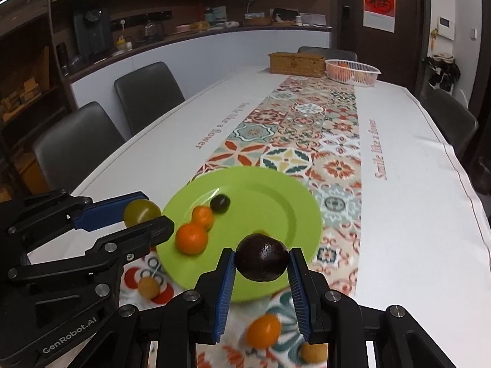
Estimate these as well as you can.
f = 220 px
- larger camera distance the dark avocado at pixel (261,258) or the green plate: The green plate
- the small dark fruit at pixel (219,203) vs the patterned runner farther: The patterned runner
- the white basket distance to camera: 76.6cm
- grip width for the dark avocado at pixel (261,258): 2.9cm
